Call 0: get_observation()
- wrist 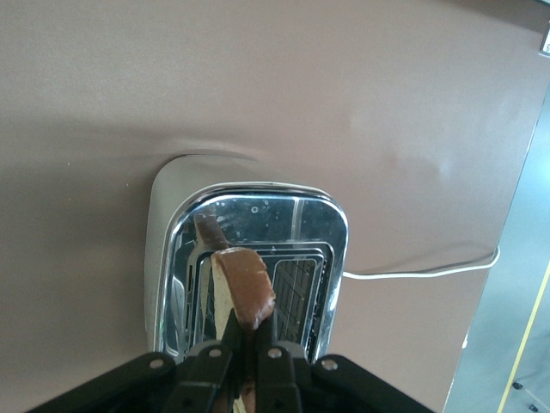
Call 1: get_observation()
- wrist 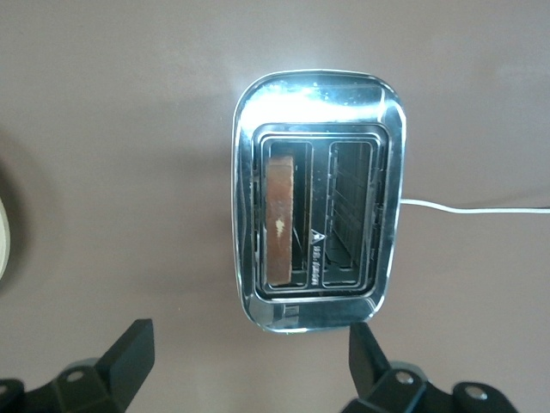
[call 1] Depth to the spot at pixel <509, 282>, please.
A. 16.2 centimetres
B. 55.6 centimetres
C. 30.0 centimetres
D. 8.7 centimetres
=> B
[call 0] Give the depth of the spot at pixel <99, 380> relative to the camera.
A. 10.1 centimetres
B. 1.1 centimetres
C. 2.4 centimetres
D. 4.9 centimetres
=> A
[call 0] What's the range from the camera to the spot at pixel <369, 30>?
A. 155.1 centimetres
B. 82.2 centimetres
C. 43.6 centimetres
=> C
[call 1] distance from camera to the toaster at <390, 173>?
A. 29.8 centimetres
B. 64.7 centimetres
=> A
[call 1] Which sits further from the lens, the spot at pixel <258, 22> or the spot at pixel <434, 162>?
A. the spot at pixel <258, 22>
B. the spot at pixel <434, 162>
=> B
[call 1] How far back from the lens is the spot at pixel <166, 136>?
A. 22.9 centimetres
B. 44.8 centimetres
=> B
